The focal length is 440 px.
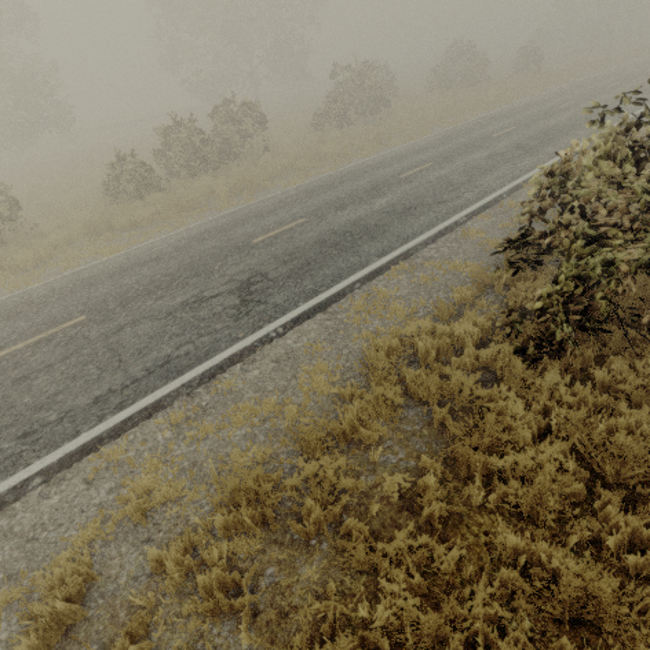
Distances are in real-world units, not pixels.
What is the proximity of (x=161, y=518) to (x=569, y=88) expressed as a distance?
98.9ft

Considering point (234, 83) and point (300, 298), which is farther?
point (234, 83)

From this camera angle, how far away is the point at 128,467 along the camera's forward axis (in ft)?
19.3

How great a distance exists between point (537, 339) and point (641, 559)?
3.17 metres

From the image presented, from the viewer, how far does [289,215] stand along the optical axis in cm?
1280

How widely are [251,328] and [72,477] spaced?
3.34m

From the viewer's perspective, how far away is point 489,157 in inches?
573

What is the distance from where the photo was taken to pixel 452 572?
13.3ft

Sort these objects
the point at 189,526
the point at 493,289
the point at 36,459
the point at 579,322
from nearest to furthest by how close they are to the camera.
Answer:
the point at 189,526, the point at 579,322, the point at 36,459, the point at 493,289

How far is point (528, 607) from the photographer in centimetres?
329

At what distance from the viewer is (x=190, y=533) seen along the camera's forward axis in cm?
466

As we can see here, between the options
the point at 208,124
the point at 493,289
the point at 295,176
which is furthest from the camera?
the point at 208,124

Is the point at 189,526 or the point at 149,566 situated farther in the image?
the point at 189,526

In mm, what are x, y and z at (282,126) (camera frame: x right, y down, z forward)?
(-2677, -13444, 30113)

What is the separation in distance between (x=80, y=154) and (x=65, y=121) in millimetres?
4687

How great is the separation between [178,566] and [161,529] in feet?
2.25

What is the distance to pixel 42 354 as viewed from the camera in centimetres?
834

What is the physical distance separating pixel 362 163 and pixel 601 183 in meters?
13.6

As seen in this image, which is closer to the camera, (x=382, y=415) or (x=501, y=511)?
(x=501, y=511)

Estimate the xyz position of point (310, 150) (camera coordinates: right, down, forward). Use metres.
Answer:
(-0.58, -8.26, 21.01)
